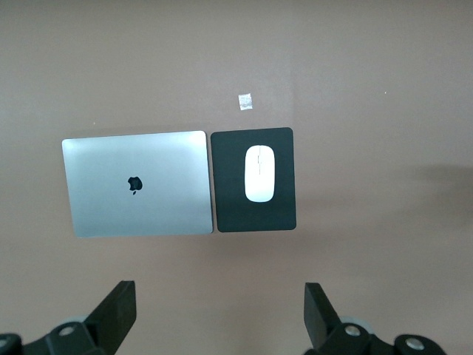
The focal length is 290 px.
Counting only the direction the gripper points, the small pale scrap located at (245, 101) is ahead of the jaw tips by 41 cm.
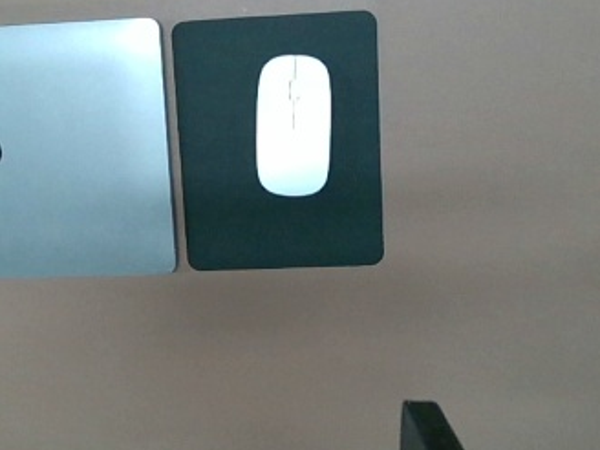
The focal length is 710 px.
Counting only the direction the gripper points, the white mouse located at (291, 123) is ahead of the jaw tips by 41 cm.
